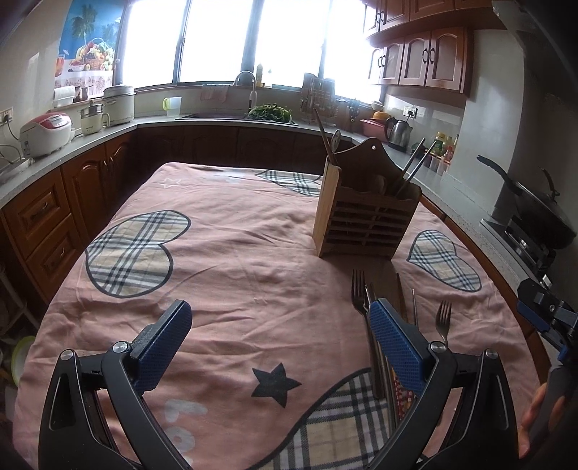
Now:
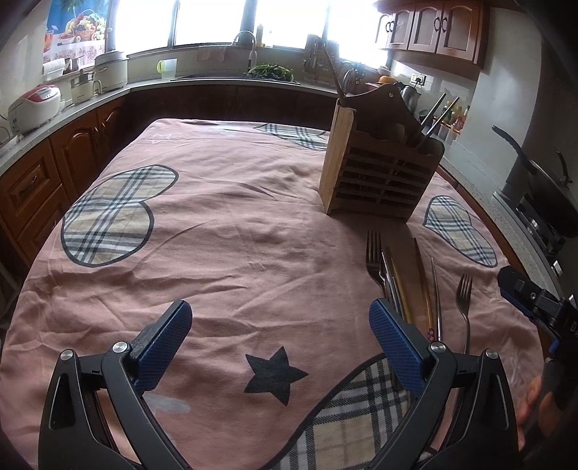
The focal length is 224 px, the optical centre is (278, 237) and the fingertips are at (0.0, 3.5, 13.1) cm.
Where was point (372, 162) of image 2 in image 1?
[356, 211]
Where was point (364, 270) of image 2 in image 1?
[349, 303]
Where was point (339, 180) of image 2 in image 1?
[328, 228]
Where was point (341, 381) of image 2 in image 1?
[328, 390]
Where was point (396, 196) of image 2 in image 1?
[380, 237]
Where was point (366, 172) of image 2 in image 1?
[351, 220]
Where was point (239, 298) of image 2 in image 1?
[247, 326]
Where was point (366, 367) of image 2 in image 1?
[350, 379]
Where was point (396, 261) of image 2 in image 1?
[378, 294]
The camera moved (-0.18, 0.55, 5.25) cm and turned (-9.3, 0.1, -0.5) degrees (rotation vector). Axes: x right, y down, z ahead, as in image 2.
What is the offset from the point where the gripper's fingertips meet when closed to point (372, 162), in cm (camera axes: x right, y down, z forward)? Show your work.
Match in image 1: (356, 211)
Lens distortion: too large to triangulate
Depth by eye ≈ 23.2 cm
Right of the camera ≈ 10.9 cm
Down from the camera ≈ -8.7 cm
Offset = (right, down, depth) - fingertips = (10.9, -8.7, 23.2) - (0.0, 3.5, 13.1) = (10.9, -12.2, 10.1) cm
Between the fingers? no
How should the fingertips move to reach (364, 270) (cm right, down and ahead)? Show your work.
Match in image 1: (349, 303)
Lens distortion: small
With the camera's turn undone = (349, 303) rotated by (9.3, -0.1, 0.5) degrees = (346, 266)
Disparity in x = 346 - 364 = -18 px
Pixels from centre = 346 - 278 = 68 px
Depth = (focal length · move right - pixels from centre · move ahead) / disparity = (224 · (-0.18) - 68 · 5.25) / (-18) = (-40.32 - 357) / (-18) = -397.32 / (-18) = 22.1 cm
Right of the camera ≈ 9.0 cm
Down from the camera ≈ 3.4 cm
Offset = (right, down, depth) - fingertips = (9.0, 3.4, 22.1) - (0.0, 3.5, 13.1) = (9.0, -0.1, 9.0) cm
Between the fingers? no
